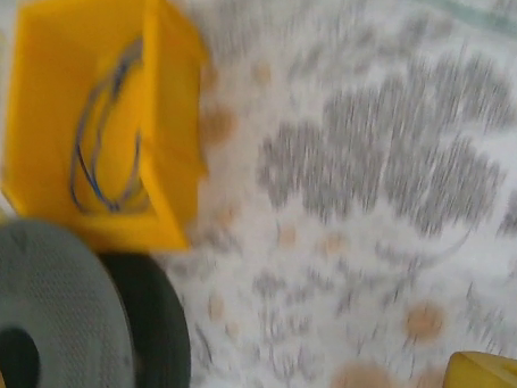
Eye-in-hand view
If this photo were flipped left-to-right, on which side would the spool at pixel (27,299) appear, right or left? right
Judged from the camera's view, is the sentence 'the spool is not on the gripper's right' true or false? true
